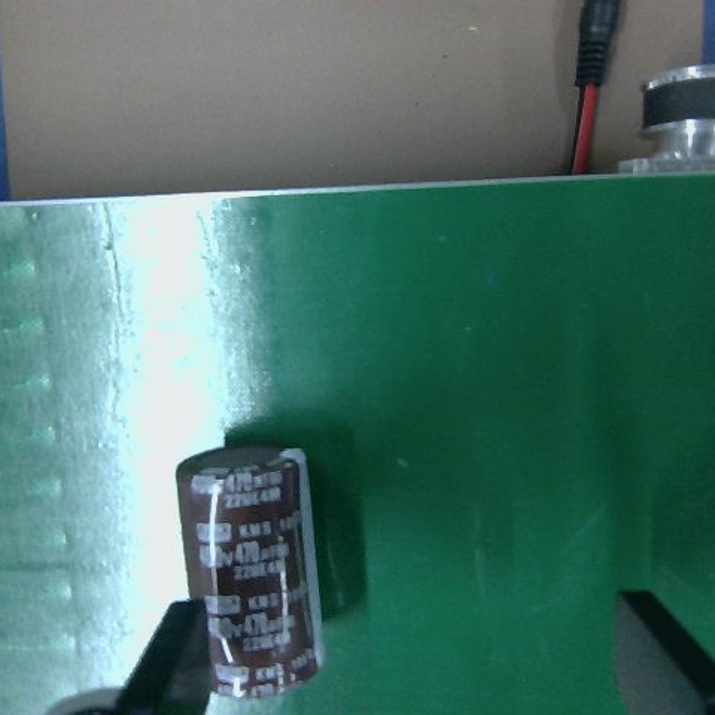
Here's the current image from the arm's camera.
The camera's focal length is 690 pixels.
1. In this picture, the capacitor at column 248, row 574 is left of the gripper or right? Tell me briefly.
Should be left.
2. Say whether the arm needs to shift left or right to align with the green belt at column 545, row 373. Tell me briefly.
Right, judging by the image.
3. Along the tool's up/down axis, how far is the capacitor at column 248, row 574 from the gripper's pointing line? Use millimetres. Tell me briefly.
11 millimeters up.
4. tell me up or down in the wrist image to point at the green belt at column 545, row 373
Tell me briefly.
Up, in its own frame.
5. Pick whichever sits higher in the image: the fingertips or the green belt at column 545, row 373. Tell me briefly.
In the image, the green belt at column 545, row 373 appears higher than the fingertips.
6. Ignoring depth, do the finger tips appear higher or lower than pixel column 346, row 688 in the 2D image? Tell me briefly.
In the 2D image, the finger tips appear higher than pixel column 346, row 688.
